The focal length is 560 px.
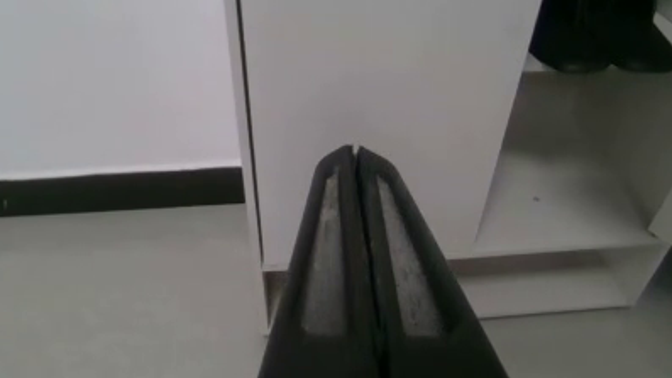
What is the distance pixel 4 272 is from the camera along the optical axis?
913 mm

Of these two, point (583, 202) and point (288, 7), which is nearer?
point (288, 7)

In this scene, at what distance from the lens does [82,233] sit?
97.9 cm

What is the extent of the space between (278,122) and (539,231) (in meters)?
0.436

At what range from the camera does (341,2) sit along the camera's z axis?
499 mm

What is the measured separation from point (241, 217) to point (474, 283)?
0.424m

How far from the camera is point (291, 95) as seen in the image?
1.821ft

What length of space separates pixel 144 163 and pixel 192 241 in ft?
0.533

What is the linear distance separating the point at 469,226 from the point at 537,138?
0.308m

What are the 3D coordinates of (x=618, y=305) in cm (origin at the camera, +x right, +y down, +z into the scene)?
(44.8, 18.6, 90.1)

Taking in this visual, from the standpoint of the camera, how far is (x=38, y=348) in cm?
81.9

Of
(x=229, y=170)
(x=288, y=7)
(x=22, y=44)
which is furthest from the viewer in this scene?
(x=229, y=170)

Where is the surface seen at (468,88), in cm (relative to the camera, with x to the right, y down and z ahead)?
(13.6, -10.4, 58.4)

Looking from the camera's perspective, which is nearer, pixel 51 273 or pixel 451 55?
pixel 451 55

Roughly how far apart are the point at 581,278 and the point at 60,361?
2.694 feet

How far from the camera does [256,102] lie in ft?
1.818

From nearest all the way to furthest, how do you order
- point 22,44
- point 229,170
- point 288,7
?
1. point 288,7
2. point 22,44
3. point 229,170

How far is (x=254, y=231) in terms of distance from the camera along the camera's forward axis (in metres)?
0.661

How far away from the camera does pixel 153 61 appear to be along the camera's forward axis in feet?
2.797

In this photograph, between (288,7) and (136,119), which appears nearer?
(288,7)

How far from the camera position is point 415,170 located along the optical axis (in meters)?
0.644

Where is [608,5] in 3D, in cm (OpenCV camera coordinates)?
(34.7, -23.3, 72.2)

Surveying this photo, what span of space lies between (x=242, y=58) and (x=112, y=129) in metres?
0.503
